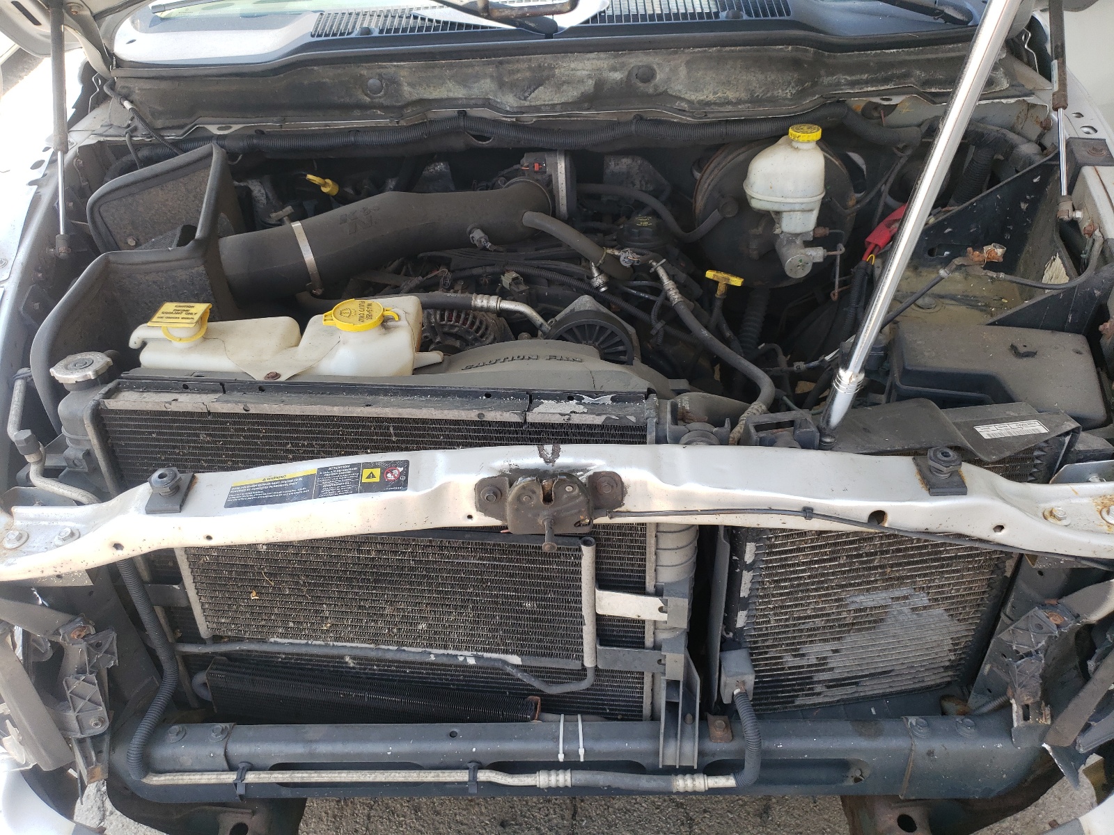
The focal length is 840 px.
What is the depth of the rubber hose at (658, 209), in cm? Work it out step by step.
Endpoints: (577, 186), (718, 223)
Physical span ~ 25.1 cm
Apparent span = sqrt((718 - 577)**2 + (223 - 186)**2) = 146 px
Depth = focal length * physical span / apparent span = 840 * 25.1 / 146 = 144.4 cm
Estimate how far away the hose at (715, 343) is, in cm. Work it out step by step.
Endpoints: (658, 261), (763, 412)
Physical span ~ 27.8 cm
Apparent span = sqrt((763 - 658)**2 + (412 - 261)**2) = 184 px
Depth = focal length * physical span / apparent span = 840 * 27.8 / 184 = 126.9 cm
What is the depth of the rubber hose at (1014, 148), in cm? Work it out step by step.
Endpoints: (967, 127), (1037, 162)
Physical span ~ 13.4 cm
Apparent span = sqrt((1037 - 967)**2 + (162 - 127)**2) = 78 px
Depth = focal length * physical span / apparent span = 840 * 13.4 / 78 = 144.3 cm
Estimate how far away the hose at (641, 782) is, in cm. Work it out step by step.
Endpoints: (571, 780), (733, 783)
Physical span ~ 20.6 cm
Apparent span = sqrt((733 - 571)**2 + (783 - 780)**2) = 162 px
Depth = focal length * physical span / apparent span = 840 * 20.6 / 162 = 106.8 cm
